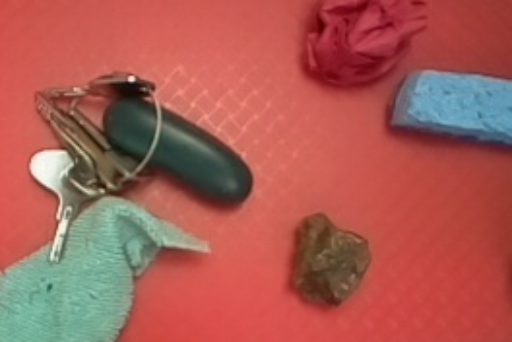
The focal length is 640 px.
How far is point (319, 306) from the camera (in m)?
0.284
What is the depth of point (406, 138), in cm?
29.2
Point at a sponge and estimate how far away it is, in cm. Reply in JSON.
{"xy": [472, 107], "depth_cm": 27.6}
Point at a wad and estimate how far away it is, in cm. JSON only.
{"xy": [361, 24], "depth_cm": 27.7}
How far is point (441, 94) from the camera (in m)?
0.276
